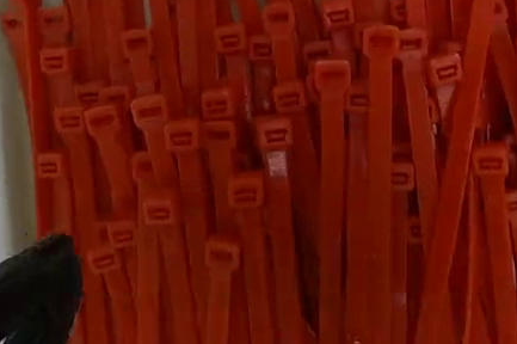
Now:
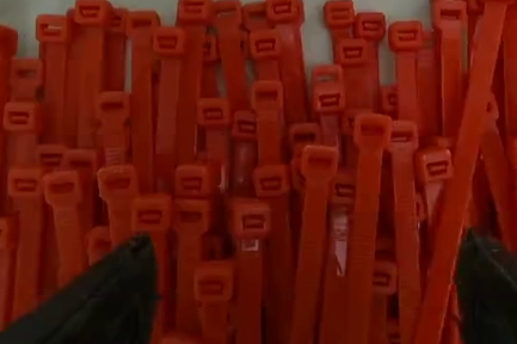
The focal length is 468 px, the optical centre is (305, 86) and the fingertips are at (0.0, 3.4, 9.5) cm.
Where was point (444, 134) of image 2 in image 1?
[454, 38]
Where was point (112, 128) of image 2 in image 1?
[139, 63]
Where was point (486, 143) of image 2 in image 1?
[495, 44]
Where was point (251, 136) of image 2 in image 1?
[267, 59]
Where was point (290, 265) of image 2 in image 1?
[314, 171]
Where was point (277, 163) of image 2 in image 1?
[294, 80]
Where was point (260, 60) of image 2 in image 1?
out of view
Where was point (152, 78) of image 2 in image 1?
[169, 12]
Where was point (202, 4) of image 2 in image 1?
out of view
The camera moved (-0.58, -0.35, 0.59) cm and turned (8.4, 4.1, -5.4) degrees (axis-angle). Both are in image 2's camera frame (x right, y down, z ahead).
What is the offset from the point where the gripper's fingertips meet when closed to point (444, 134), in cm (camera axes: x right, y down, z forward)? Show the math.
Match in image 1: (454, 38)
Lens distortion: small
Without the rotation = (454, 38) rotated by (-8.4, -4.1, 5.4) degrees = (418, 119)
Disparity in x = 418 - 444 = -26 px
Pixels from centre = 418 - 305 = 113 px
Depth = (focal length * move right - pixels from centre * move ahead) / disparity = (468 * (-0.58) - 113 * 0.59) / (-26) = (-271.44 - 66.67) / (-26) = -338.11 / (-26) = 13.0 cm
Right of the camera = (x - centre x) * depth / focal length = (444 - 305) * 13.0 / 468 = 3.9 cm
Down from the camera = (y - centre y) * depth / focal length = (134 - 86) * 13.0 / 468 = 1.3 cm
From the fingertips = (right, down, depth) - fingertips = (3.9, 1.3, 13.0) - (0.0, 3.4, 9.5) = (3.9, -2.1, 3.5) cm
Would closing now pinch that exact spot? no
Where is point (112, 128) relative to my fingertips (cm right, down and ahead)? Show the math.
Match in image 1: (139, 63)
Lens distortion: small
Without the rotation = (139, 63) rotated by (-8.4, -4.1, 5.4) degrees = (100, 114)
Disparity in y = 114 - 128 = -14 px
Pixels from centre = 114 - 86 = 28 px
Depth = (focal length * move down - pixels from centre * move ahead) / disparity = (468 * (-0.35) - 28 * 0.59) / (-14) = (-163.8 - 16.52) / (-14) = -180.32 / (-14) = 12.9 cm
Right of the camera = (x - centre x) * depth / focal length = (112 - 305) * 12.9 / 468 = -5.3 cm
Down from the camera = (y - centre y) * depth / focal length = (128 - 86) * 12.9 / 468 = 1.2 cm
From the fingertips = (right, down, depth) - fingertips = (-5.3, 1.2, 12.9) - (0.0, 3.4, 9.5) = (-5.3, -2.2, 3.4) cm
Would closing now pinch that exact spot? no
